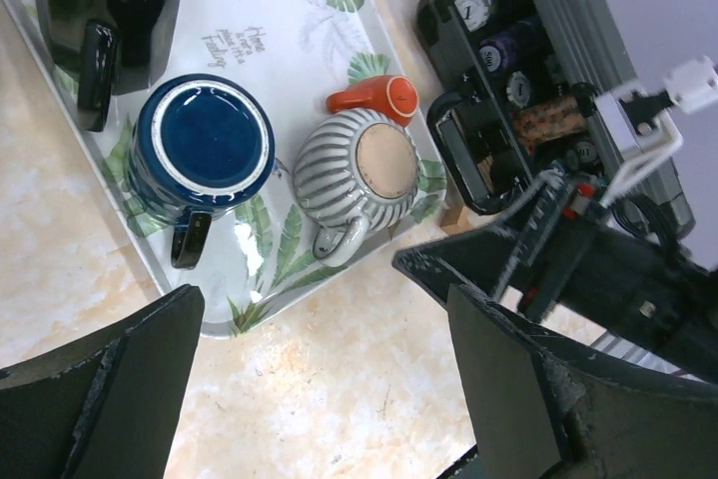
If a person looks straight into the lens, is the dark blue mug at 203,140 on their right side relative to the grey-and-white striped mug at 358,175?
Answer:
yes
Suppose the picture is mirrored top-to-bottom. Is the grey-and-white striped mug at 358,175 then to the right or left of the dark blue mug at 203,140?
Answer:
right
